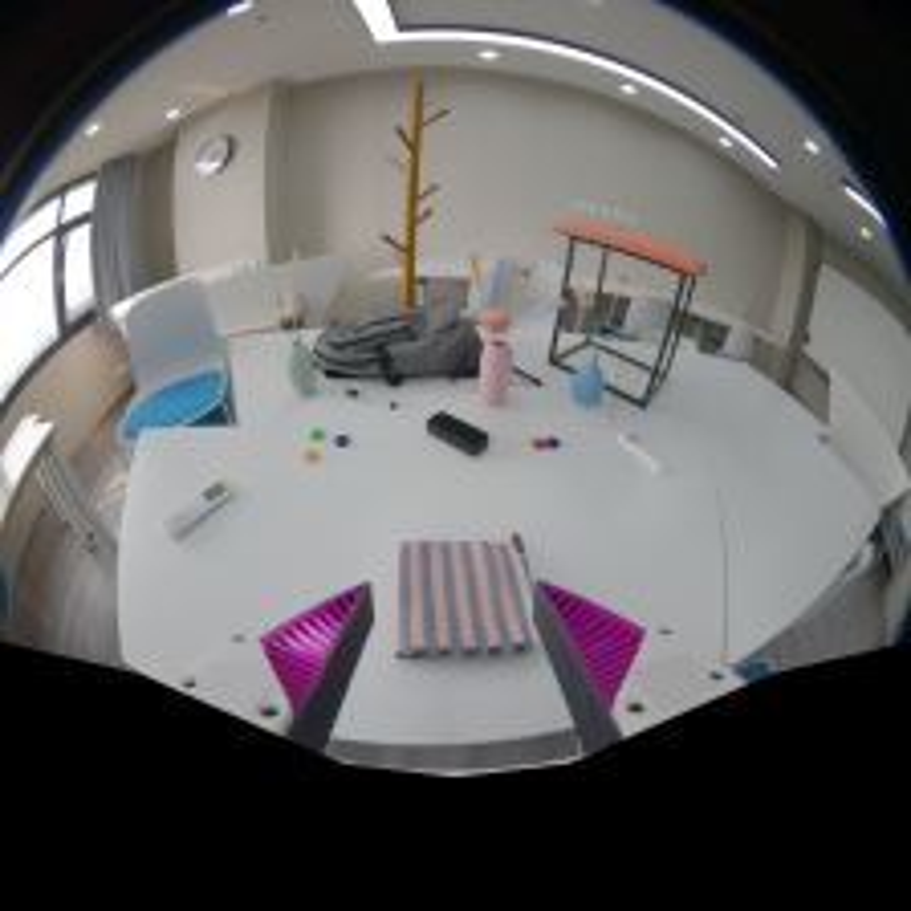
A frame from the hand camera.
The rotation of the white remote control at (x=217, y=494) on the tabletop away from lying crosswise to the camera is 57 deg.
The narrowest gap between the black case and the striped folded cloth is 0.215 m.
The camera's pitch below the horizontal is 39 deg.
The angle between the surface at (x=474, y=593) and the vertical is 87 deg.
